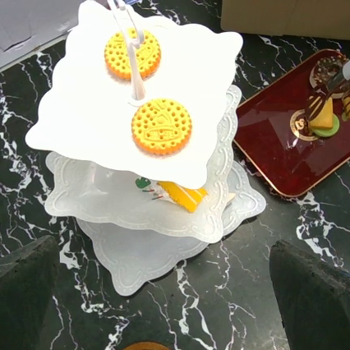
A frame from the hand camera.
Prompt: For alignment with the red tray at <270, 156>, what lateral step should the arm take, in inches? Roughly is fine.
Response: Roughly 6 in right for the red tray at <270, 156>.

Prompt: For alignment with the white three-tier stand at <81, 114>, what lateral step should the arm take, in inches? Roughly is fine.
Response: Roughly 3 in left for the white three-tier stand at <81, 114>.

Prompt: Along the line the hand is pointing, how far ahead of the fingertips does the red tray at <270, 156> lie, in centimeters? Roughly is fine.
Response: 32 cm more.

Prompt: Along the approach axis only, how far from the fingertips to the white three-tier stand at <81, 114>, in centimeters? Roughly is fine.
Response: 16 cm from the fingertips.

